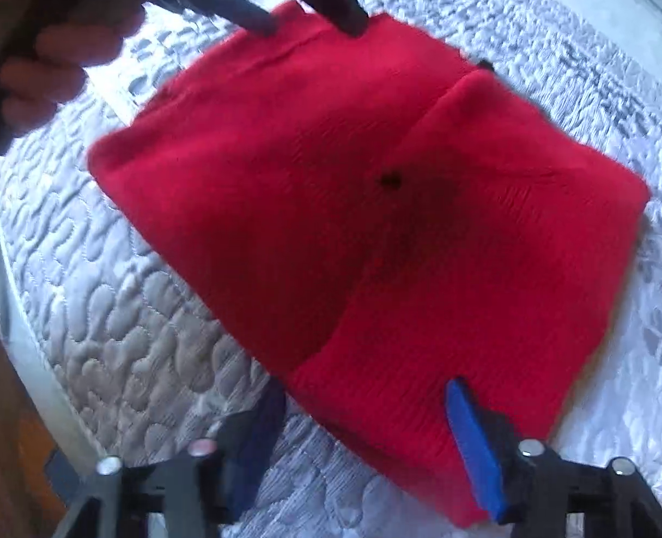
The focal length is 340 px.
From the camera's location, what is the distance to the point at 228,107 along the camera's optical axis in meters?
0.194

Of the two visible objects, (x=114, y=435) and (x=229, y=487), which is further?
(x=114, y=435)

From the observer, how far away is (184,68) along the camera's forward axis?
0.227 m

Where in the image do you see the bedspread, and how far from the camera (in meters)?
(136, 336), 0.161 meters

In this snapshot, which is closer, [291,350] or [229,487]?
[229,487]

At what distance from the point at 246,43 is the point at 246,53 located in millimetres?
14

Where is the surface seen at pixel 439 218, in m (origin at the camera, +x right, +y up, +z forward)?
(0.054, 0.026, 0.162)

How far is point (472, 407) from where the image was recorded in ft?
0.302

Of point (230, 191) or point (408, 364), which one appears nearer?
point (408, 364)

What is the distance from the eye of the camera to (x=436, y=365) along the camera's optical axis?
5.26 inches

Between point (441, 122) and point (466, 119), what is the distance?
20 mm

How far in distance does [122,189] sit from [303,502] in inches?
7.85

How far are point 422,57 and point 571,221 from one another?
0.166 meters

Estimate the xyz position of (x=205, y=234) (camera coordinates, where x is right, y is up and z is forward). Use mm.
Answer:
(-63, 18, 159)

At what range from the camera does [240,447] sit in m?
0.071

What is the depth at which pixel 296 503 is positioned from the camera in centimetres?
13.3

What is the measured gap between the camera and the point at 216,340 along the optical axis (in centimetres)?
15.9

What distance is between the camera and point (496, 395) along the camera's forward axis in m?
0.127
